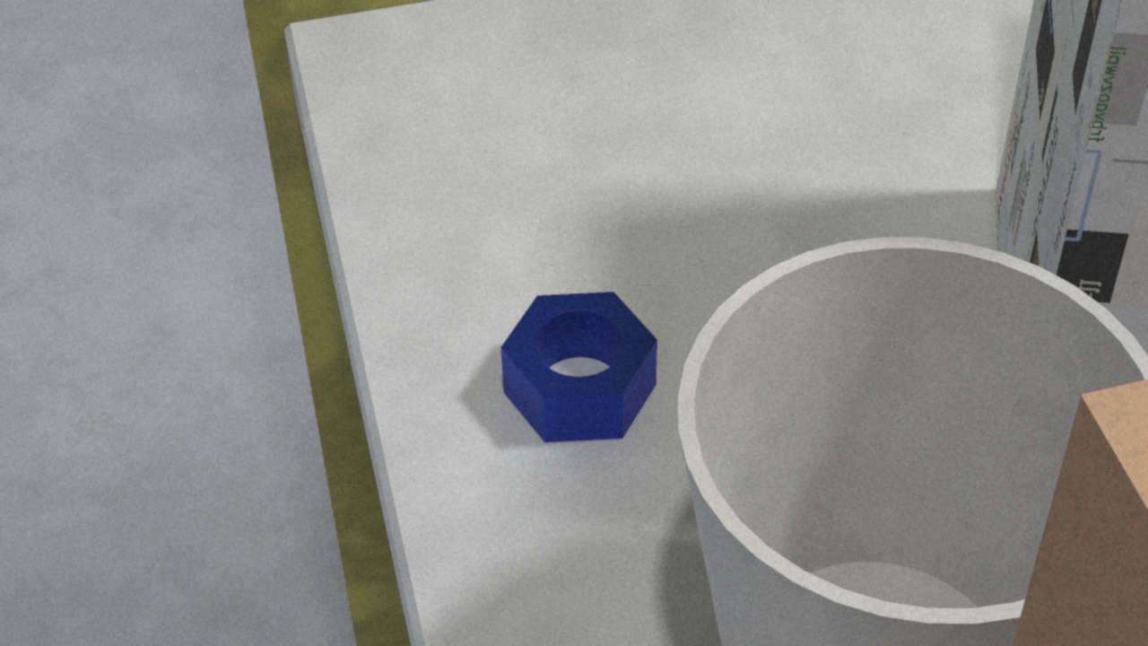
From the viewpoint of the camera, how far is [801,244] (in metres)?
0.513

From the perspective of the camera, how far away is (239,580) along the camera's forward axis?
1.436 m

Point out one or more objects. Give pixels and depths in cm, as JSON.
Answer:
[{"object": "nut", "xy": [579, 336], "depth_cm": 48.2}]

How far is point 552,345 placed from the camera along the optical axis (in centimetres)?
48.1

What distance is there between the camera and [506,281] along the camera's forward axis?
50.6 centimetres

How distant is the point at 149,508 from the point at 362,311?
1.026 m

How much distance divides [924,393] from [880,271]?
1.31 inches

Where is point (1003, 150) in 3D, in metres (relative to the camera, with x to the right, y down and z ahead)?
(0.115, -0.046, 0.535)

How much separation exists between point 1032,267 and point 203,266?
1.325 m

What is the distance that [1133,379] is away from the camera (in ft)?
1.205

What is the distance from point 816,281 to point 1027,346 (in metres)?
0.044

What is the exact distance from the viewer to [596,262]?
20.07 inches

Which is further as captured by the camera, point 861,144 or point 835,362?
point 861,144

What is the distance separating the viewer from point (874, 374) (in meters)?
0.407

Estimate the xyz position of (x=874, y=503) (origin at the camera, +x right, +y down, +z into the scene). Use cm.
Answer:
(6.5, 3.9, 43.0)

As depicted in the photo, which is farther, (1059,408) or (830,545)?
(830,545)

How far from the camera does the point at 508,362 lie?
0.468 meters

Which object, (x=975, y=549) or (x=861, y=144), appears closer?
(x=975, y=549)
